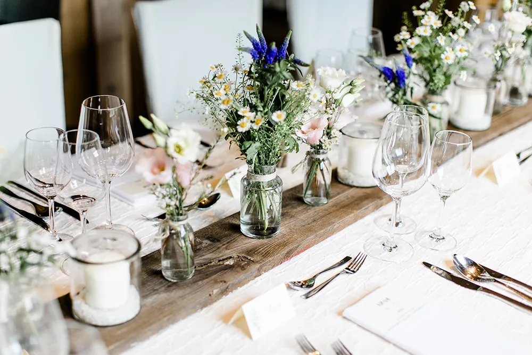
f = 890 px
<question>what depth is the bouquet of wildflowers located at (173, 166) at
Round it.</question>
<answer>4 ft</answer>
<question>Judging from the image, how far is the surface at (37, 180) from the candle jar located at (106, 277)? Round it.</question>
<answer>1 ft</answer>
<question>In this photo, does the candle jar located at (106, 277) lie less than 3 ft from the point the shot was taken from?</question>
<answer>nope</answer>
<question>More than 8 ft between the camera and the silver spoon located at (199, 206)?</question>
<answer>nope</answer>
